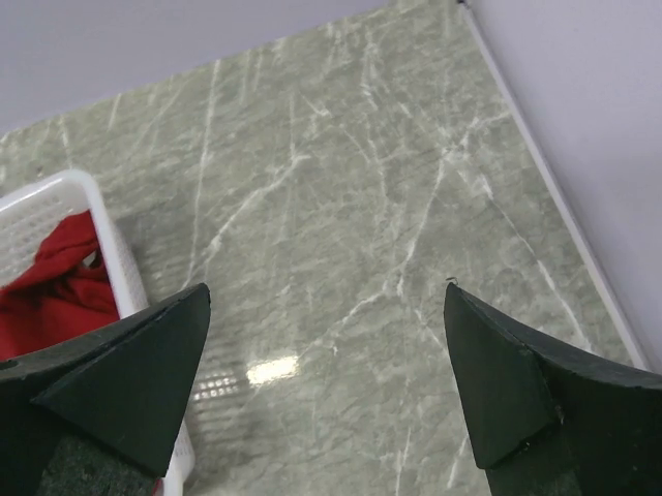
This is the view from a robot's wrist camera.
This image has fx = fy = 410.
Q: How far is the basket at column 31, row 212 from me, looking through this camera? No need to be exact.
A: 415 millimetres.
Q: lateral offset of the basket at column 31, row 212 from the gripper fingers? No need to be exact.
A: Left 314 millimetres.
